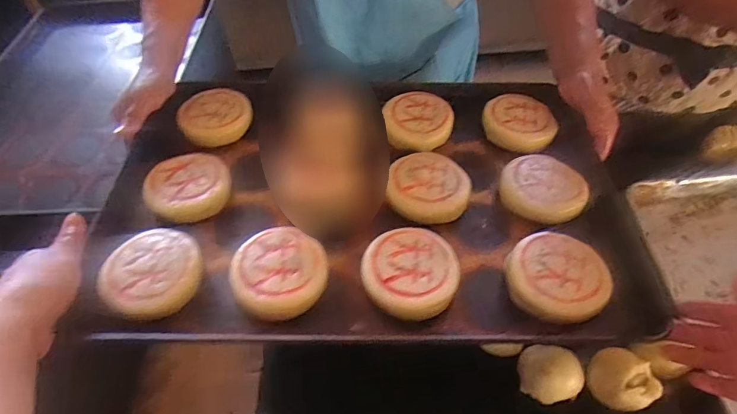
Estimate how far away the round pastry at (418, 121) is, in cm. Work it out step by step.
Edge pixels: (384, 121), (454, 121)
True size ≈ 9.6 cm
Apparent size = 454 - 384 = 70 px
Focal length ≈ 440 px
Distance = focal length · true size / apparent size = 440 · 9.6 / 70 = 60.3 cm
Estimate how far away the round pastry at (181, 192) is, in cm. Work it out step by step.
Edge pixels: (142, 187), (231, 187)
True size ≈ 10.9 cm
Apparent size = 231 - 142 = 89 px
Distance = focal length · true size / apparent size = 440 · 10.9 / 89 = 53.9 cm
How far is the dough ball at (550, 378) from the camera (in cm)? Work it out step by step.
Edge pixels: (518, 374), (584, 374)
True size ≈ 8.4 cm
Apparent size = 584 - 518 = 66 px
Distance = focal length · true size / apparent size = 440 · 8.4 / 66 = 56.0 cm
